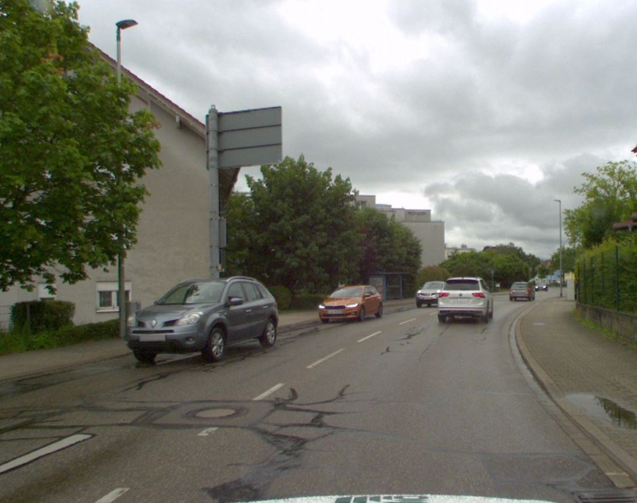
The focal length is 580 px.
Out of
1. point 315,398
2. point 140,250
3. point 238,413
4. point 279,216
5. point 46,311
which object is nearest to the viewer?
point 238,413

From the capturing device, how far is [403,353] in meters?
12.1

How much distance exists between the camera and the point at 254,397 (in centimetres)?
755

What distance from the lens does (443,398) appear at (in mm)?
7286

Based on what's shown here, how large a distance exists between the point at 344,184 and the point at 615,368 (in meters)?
26.4

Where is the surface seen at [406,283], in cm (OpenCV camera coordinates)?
(850, 301, 5358)

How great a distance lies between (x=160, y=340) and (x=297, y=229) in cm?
2135

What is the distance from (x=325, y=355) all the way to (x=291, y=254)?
67.9 feet

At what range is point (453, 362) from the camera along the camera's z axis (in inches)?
420

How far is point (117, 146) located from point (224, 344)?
19.5ft

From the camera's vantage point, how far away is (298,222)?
32.2 m

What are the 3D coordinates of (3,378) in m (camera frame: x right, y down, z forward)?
(-5.27, 2.14, 10.25)

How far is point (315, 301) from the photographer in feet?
120

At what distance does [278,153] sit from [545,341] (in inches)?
390

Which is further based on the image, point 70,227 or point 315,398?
point 70,227

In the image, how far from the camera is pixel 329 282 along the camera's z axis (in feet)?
112

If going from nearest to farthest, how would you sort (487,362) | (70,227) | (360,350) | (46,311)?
1. (487,362)
2. (360,350)
3. (70,227)
4. (46,311)

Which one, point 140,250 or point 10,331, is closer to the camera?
point 10,331

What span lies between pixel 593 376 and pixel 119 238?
1278cm

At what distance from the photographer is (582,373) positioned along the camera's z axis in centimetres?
871

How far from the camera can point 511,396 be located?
742cm

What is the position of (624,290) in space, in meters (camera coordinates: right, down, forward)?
(7.67, 0.96, 13.69)

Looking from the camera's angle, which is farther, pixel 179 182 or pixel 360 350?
pixel 179 182
